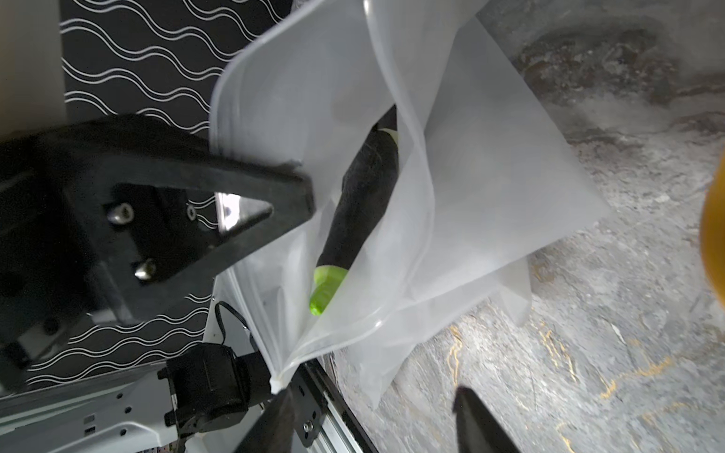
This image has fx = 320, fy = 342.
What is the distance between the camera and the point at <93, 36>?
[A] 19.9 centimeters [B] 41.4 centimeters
B
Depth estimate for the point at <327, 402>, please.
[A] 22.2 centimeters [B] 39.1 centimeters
B
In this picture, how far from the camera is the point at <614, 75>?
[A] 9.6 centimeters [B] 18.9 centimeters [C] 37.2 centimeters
B
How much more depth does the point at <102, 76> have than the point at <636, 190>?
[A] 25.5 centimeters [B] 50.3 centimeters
A
